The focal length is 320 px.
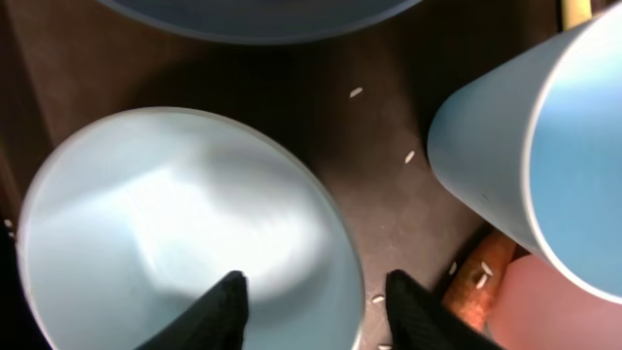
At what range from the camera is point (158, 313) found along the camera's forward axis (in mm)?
139

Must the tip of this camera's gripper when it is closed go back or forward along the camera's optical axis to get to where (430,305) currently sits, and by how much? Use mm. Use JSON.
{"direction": "back", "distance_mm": 26}

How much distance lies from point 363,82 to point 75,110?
136 mm

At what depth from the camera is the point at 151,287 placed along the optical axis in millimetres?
141

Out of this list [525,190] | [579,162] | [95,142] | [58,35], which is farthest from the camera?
[58,35]

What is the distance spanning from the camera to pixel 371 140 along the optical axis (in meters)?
0.153

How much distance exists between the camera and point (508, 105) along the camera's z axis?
0.080 m

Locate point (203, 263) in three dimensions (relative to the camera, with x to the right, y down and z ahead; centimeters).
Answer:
(-5.4, 4.3, 15.3)

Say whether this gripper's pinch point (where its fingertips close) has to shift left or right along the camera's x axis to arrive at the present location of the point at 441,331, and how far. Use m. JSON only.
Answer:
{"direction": "right", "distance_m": 0.025}

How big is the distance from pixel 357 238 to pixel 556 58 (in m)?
0.112

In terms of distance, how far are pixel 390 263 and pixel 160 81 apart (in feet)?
0.467

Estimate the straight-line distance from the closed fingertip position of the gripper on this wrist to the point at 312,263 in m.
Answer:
0.057

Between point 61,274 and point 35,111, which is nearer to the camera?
point 61,274

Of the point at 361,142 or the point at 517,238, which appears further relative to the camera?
the point at 361,142

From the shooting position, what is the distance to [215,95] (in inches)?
5.80

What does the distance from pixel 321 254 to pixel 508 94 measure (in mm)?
101

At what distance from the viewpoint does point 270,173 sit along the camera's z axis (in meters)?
0.141

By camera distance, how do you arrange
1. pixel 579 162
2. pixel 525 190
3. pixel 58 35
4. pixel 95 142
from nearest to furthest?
1. pixel 525 190
2. pixel 95 142
3. pixel 579 162
4. pixel 58 35

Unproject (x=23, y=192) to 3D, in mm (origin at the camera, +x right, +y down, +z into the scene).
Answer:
(-139, 8, 150)

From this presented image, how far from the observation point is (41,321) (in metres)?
0.101

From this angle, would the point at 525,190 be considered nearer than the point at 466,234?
Yes

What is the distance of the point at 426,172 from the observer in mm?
157

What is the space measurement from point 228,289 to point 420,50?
0.133 metres

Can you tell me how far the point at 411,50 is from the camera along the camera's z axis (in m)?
0.149

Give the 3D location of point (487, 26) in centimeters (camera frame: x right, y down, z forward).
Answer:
(8.3, -7.1, 14.9)

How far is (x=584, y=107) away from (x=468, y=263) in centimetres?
8.3

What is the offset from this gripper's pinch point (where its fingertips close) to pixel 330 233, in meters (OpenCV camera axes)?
(0.009, -0.007, 0.051)
